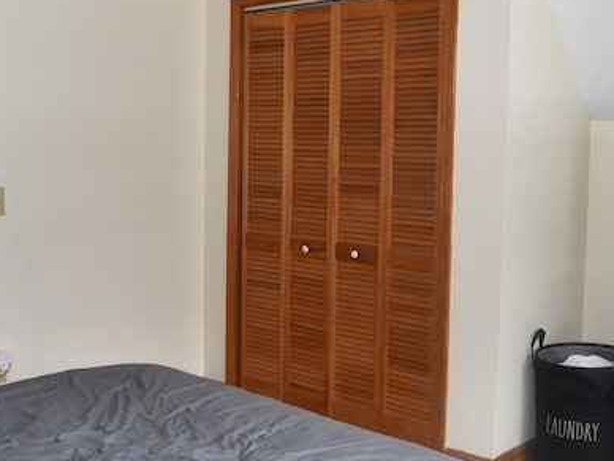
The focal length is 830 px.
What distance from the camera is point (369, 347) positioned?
3.69 m

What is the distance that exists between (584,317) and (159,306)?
209cm

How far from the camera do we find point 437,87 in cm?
336

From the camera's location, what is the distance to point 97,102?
3846 millimetres

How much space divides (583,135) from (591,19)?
598mm

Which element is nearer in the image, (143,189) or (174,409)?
(174,409)

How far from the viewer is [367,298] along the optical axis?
3.68 meters

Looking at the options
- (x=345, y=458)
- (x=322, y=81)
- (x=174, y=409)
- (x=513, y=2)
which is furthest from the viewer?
(x=322, y=81)

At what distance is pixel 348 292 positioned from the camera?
147 inches

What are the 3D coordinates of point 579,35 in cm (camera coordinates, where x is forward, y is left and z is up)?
(343, -115, 82)

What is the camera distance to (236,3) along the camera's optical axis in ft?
13.4

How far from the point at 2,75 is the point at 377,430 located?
2.23 m

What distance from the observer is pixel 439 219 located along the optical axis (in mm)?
3379

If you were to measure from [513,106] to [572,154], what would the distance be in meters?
0.61

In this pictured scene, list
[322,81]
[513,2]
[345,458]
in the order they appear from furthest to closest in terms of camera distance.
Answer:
[322,81]
[513,2]
[345,458]

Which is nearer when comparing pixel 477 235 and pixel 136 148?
pixel 477 235

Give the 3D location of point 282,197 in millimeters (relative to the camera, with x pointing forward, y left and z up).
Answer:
(3976, 118, 161)

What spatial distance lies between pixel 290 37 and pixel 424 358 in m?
1.61

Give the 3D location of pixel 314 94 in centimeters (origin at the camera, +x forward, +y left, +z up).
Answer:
(380, -3, 63)

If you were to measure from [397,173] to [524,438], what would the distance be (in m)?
1.25

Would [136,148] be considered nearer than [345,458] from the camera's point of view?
No

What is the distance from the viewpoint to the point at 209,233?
4357mm

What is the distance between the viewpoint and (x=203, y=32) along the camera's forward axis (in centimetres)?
428
